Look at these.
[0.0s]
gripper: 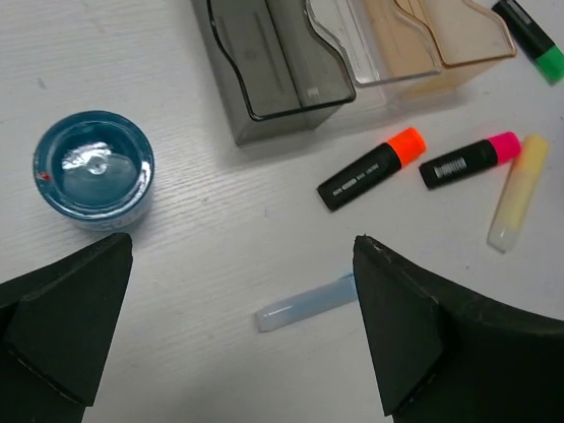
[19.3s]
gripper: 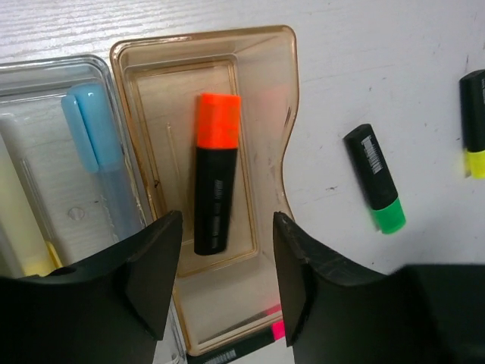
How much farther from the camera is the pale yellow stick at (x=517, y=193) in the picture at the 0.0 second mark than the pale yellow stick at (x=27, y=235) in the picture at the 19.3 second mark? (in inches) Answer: 8.1 in
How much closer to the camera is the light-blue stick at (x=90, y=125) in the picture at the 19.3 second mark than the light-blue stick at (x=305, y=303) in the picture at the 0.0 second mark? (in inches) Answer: 6.0 in
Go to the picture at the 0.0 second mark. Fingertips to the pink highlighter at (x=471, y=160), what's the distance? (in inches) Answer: approximately 11.5 in
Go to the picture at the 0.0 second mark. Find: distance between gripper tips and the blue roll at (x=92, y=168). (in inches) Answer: approximately 4.6 in
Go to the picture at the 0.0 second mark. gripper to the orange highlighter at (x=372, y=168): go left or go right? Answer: right
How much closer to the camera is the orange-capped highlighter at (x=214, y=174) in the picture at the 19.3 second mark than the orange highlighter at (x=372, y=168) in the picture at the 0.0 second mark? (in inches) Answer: 5.9 in
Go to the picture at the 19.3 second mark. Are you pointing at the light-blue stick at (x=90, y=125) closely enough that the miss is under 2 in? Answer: no
